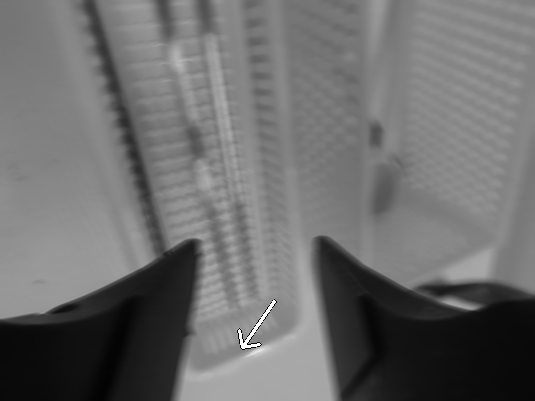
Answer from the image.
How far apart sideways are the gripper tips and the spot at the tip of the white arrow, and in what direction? 1.5 cm left.
